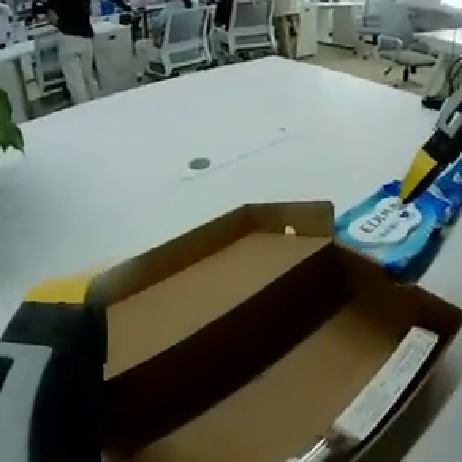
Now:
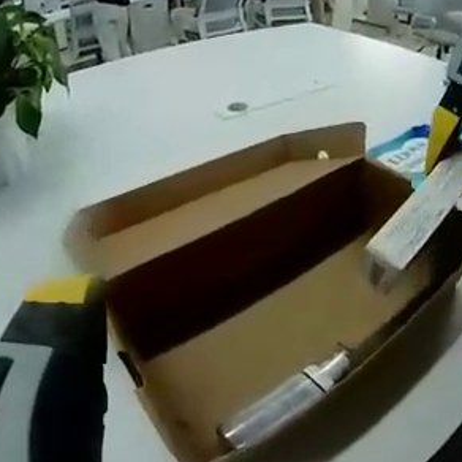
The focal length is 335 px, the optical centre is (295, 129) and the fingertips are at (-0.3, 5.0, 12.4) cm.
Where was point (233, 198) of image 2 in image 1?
[197, 286]
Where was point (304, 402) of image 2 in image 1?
out of view
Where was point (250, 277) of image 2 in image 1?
[223, 371]
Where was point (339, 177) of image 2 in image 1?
[308, 265]
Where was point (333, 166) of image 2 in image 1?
[302, 254]
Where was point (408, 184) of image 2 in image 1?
[383, 270]
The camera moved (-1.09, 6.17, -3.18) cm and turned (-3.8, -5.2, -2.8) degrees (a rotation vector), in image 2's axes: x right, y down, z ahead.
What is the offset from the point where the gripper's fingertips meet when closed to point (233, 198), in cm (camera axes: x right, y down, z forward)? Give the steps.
Match in image 1: (197, 286)
Lens distortion: too large to triangulate
Depth ≈ 34.8 cm
Right of the camera ≈ -6.7 cm
Down from the camera ≈ 7.3 cm
Offset = (right, down, depth) − fingertips = (-6.7, 7.3, 34.8) − (-0.3, 5.0, 12.4) = (-6.4, 2.3, 22.4) cm
Between the fingers? no
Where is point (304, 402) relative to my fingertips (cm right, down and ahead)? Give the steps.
Match in image 1: out of view, so can't triangulate
Depth ≈ 17.7 cm
Right of the camera ≈ 0.6 cm
Down from the camera ≈ 19.1 cm
Offset = (right, down, depth) − fingertips = (0.6, 19.1, 17.7) − (-0.3, 5.0, 12.4) = (0.9, 14.1, 5.3) cm
Between the fingers? no
